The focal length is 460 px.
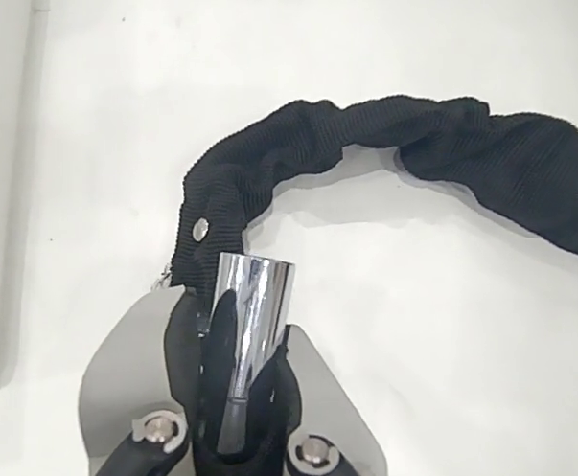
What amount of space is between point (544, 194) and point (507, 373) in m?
0.056

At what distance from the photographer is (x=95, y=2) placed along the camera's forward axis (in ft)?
0.658

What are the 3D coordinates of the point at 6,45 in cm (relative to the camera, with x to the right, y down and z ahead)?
(-9.9, -6.8, 16.4)

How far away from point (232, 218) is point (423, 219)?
0.223 ft

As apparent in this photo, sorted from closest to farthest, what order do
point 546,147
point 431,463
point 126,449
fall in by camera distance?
point 126,449 → point 431,463 → point 546,147

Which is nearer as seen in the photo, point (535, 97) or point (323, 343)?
point (323, 343)

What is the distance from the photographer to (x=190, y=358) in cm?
9.8

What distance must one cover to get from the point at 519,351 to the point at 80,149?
6.50 inches

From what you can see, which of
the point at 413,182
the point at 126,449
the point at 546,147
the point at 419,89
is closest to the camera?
the point at 126,449

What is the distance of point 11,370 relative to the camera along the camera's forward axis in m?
0.130

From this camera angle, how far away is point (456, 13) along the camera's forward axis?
21.3 centimetres

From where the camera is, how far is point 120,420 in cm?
8.2

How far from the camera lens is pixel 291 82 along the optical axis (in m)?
0.190

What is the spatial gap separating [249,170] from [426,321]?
7.4 cm

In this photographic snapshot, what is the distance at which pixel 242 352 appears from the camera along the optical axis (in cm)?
10.3

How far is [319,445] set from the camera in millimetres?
82

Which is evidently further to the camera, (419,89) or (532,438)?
(419,89)

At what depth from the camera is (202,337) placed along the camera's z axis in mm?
109

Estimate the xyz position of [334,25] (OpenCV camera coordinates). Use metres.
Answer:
(0.017, -0.084, 0.205)

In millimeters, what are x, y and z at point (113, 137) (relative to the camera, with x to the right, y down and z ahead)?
(-64, -37, 172)

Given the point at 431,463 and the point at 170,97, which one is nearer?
the point at 431,463

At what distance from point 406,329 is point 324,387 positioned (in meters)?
0.057
